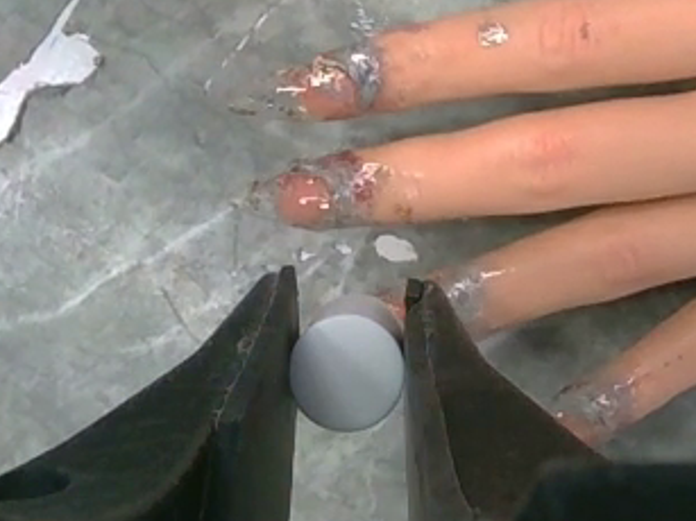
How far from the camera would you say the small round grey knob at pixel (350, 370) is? 14.0 cm.
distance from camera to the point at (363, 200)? 17.7 cm.
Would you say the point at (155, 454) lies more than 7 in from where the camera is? Nope.
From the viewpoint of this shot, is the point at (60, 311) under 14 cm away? Nope.
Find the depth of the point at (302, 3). 19.4 cm.
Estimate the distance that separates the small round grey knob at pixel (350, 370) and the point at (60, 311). 9.6 cm.
